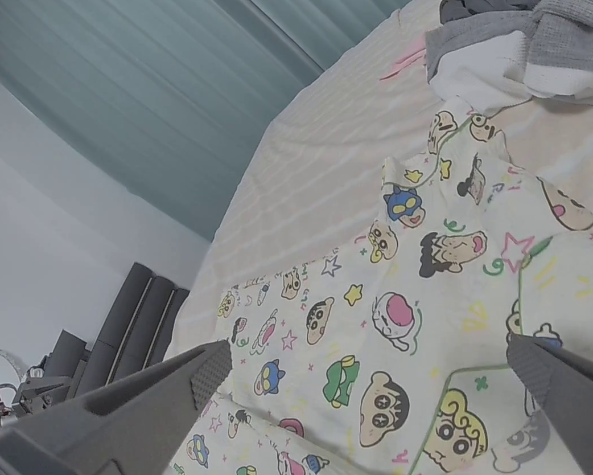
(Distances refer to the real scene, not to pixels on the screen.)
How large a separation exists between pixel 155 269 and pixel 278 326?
2.037m

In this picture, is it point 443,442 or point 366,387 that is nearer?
point 443,442

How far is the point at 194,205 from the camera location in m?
2.286

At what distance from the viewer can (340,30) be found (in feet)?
3.844

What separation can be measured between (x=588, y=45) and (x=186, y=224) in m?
2.580

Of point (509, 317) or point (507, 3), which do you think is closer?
point (509, 317)

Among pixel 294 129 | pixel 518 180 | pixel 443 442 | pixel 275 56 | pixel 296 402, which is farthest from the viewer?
pixel 275 56

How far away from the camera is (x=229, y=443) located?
0.998ft

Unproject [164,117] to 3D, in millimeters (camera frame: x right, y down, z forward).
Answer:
(-854, -717, 1733)

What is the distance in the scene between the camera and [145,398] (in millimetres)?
62

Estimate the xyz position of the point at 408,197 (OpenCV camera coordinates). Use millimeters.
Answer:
(115, -40, 287)

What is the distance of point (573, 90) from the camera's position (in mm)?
138

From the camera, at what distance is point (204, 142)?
1841 mm

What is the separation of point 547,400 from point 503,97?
0.289 m

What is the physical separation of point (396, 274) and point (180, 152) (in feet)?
6.503

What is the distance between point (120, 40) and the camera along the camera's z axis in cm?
137.5

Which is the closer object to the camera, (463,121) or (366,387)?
(366,387)

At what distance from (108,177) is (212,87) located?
3.879 feet

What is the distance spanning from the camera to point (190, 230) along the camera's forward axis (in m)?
2.480

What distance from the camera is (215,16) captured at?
1232mm

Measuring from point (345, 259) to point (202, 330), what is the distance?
403 millimetres

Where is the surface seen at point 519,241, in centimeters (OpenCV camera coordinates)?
(13.4, 0.6, 14.8)

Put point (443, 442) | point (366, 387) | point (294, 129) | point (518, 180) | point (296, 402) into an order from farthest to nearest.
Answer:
point (294, 129) > point (296, 402) > point (366, 387) > point (518, 180) > point (443, 442)
